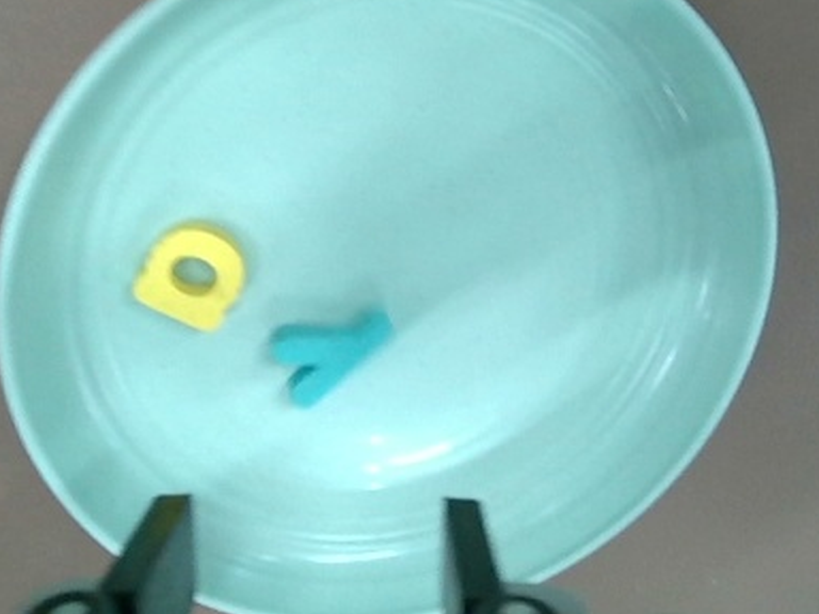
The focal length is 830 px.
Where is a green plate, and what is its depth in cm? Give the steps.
Position in the image: (542, 50)
Edges: (7, 397), (761, 131)
Apparent size = √((761 - 7)² + (397 - 131)²) = 800 px
Actual size ≈ 19.3 cm
Distance from the camera = focal length · actual size / apparent size = 830 · 19.3 / 800 = 20.0 cm
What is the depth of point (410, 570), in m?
0.25
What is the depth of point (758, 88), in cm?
22.7
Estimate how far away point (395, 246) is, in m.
0.22
